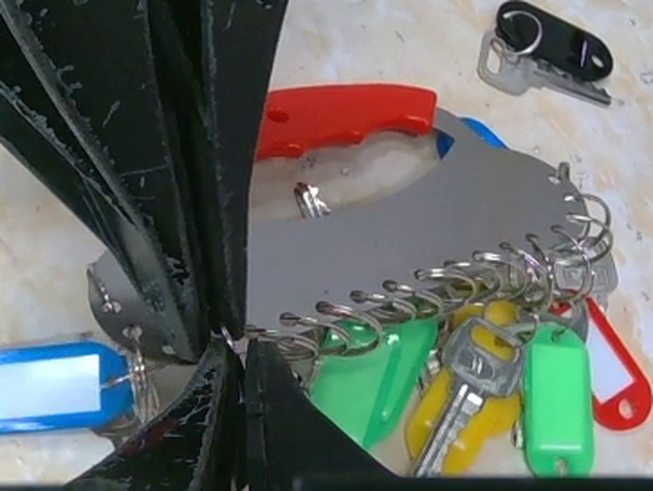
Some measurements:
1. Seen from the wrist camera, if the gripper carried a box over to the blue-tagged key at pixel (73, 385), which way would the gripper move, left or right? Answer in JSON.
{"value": "left"}
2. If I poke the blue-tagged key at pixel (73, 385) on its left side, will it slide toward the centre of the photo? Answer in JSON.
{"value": "yes"}
